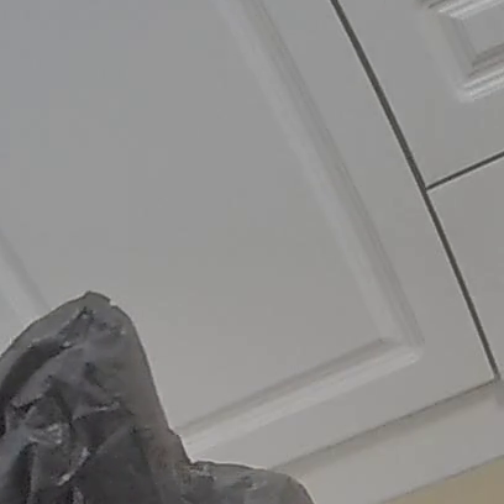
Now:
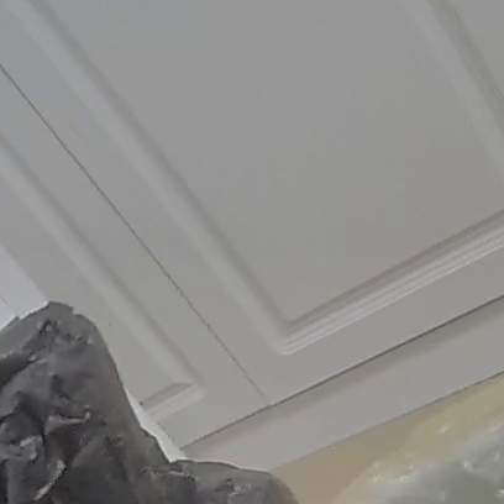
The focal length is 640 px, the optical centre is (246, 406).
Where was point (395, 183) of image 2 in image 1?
[256, 309]
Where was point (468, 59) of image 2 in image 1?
[341, 186]
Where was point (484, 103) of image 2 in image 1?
[354, 233]
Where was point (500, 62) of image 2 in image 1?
[374, 192]
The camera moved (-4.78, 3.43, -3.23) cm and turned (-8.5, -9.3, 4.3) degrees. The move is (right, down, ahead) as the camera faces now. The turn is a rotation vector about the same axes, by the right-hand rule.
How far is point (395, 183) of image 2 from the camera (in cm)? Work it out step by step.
Match in image 1: (256, 309)
Lens distortion: too large to triangulate
Depth by eye ≈ 54.0 cm
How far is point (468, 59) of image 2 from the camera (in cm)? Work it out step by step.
Match in image 1: (341, 186)
Lens distortion: too large to triangulate
Depth by eye ≈ 46.5 cm
